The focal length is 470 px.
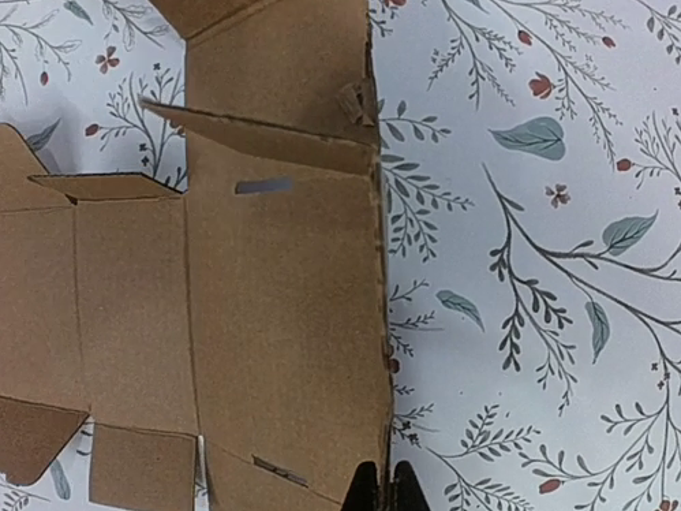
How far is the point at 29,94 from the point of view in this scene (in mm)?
202

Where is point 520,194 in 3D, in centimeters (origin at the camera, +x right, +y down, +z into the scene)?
(7.5, -2.5, 18.4)

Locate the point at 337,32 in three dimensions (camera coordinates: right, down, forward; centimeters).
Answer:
(-0.2, -6.6, 12.8)

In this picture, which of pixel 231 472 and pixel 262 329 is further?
pixel 231 472

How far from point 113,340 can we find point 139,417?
38 mm

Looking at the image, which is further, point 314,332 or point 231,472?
point 231,472

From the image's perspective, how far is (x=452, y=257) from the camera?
7.36 inches

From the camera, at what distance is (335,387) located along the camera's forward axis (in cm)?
14.0

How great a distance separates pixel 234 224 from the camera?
0.169 m

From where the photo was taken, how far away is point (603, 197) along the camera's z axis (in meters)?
0.181

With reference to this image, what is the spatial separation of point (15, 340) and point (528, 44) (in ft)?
0.939

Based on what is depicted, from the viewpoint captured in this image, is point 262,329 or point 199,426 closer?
point 262,329

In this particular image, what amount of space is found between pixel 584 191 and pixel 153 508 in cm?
24.1

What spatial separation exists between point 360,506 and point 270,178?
110mm

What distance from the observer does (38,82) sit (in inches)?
7.95

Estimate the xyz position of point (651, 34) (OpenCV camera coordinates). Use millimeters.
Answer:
(154, -111, 178)

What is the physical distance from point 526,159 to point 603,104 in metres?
0.050

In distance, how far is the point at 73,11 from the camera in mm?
201

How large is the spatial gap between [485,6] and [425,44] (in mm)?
36

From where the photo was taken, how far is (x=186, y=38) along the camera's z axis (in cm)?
18.4

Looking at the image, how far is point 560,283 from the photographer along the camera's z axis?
0.602 feet
